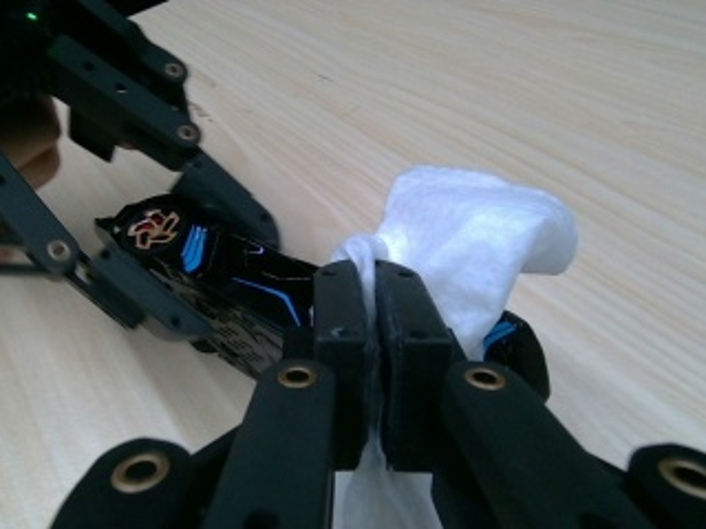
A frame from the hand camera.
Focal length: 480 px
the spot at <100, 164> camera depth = 279 millimeters
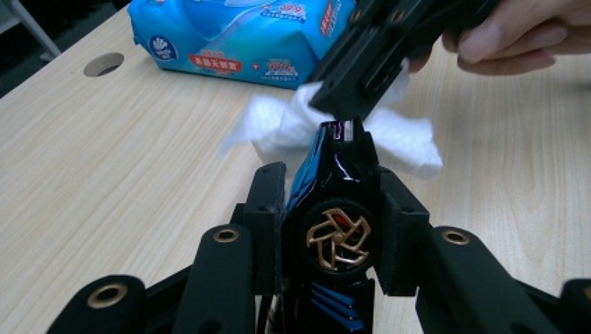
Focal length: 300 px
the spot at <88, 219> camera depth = 234 millimeters
